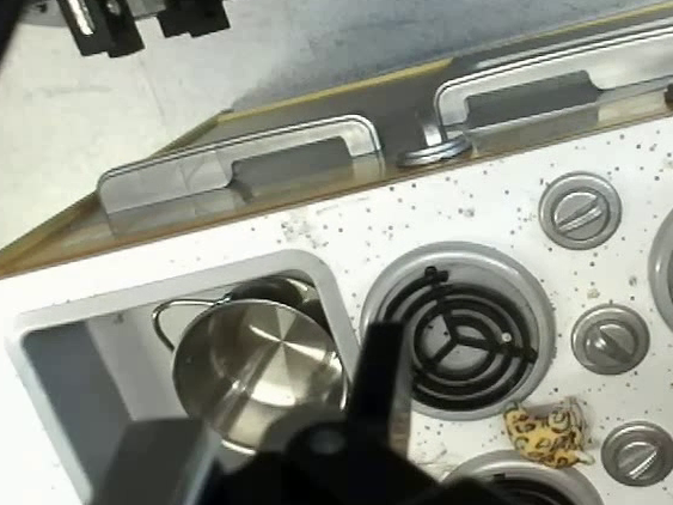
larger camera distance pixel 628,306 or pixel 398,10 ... Pixel 398,10.
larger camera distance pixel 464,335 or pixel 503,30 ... Pixel 503,30.
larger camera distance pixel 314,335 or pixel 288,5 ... Pixel 288,5.
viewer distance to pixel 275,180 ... 70.4 centimetres.
